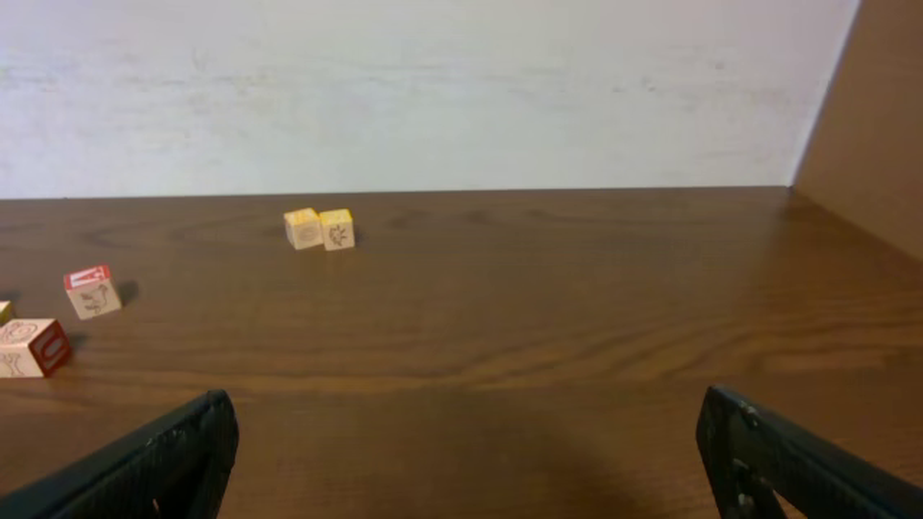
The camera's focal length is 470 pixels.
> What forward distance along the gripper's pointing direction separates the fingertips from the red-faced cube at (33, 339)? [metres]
0.186 m
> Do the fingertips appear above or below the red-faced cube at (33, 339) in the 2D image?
below
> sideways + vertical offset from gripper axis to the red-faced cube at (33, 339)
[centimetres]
left 28.5 cm, then down 10.8 cm
